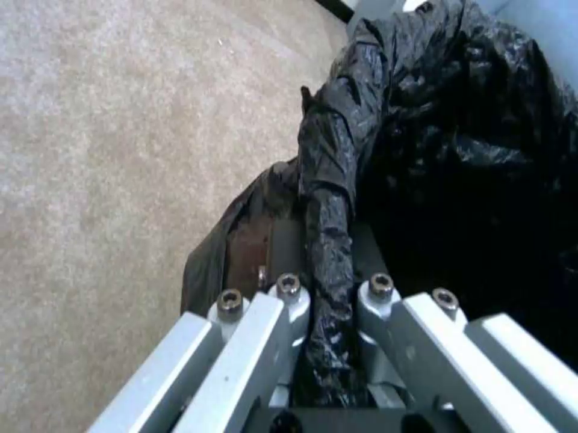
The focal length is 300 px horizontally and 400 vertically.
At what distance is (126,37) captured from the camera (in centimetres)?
54.8

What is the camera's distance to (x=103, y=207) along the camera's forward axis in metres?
0.399

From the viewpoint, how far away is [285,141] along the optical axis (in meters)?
0.685

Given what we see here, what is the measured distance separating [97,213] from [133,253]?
6.2 centimetres

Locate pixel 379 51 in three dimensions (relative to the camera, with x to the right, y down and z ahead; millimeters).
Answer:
(43, -58, 138)

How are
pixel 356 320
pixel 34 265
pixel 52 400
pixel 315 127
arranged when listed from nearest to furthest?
pixel 356 320
pixel 315 127
pixel 52 400
pixel 34 265

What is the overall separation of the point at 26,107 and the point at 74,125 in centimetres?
5.4

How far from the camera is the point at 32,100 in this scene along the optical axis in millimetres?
406

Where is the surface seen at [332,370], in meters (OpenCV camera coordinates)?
(0.013, 0.034, 0.087)

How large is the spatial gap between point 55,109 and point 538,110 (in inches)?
21.41

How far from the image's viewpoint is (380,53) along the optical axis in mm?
138

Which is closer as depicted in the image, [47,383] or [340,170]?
[340,170]

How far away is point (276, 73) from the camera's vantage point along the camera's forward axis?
0.790 m

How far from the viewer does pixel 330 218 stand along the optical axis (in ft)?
0.332

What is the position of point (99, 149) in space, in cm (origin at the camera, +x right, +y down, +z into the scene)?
(-27.7, -7.3, 42.9)

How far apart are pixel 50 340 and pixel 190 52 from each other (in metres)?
0.484

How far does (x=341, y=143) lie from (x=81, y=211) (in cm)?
39.6

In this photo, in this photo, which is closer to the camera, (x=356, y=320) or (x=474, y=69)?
(x=356, y=320)

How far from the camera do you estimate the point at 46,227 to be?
354 millimetres

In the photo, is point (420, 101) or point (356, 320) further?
point (420, 101)

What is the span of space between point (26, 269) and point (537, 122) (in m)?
0.473

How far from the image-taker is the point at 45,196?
1.201 feet

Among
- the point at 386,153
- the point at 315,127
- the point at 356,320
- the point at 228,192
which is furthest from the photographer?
the point at 228,192
